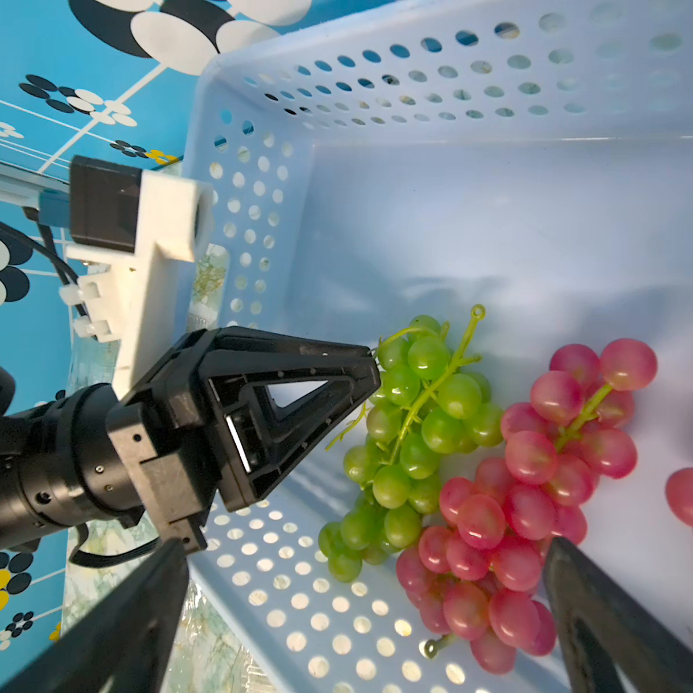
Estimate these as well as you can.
need to line the fingers up with the basket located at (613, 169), which way, left or right?
a. left
b. right
Answer:
b.
With 20 centimeters more along my pointing direction, would I still be short of the basket?
a. Yes
b. No
Answer:
b.
Say whether I should move up or down, in my camera's view, to point at the basket.
a. down
b. up
Answer:
b.
